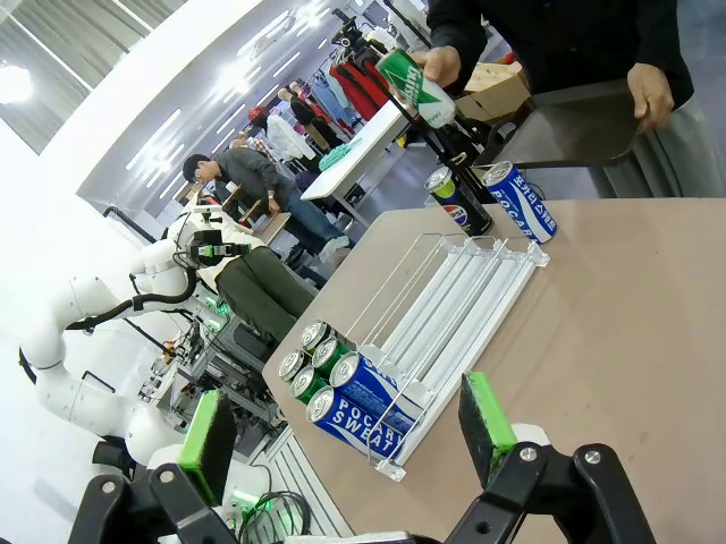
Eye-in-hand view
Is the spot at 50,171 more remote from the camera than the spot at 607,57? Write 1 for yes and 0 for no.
1
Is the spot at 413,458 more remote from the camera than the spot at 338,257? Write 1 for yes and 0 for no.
0
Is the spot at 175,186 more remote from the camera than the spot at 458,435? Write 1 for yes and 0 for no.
1
